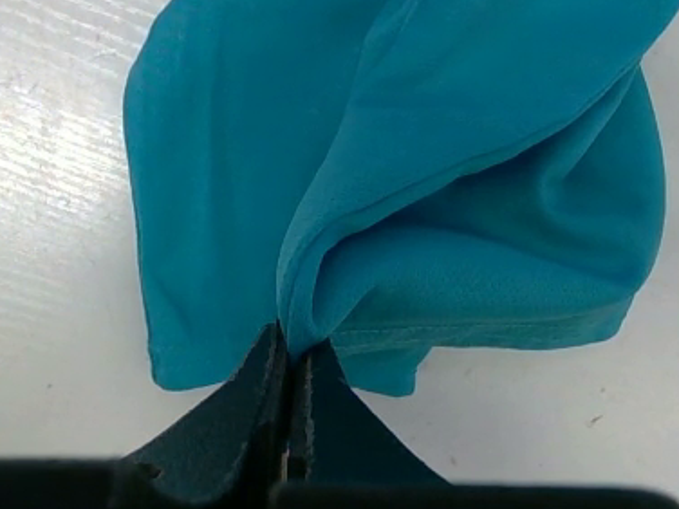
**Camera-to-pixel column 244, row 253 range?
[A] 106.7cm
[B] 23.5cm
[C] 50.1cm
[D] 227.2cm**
B

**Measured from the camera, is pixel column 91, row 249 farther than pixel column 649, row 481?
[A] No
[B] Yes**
A

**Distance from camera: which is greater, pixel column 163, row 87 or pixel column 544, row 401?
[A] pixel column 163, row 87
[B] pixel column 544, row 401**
B

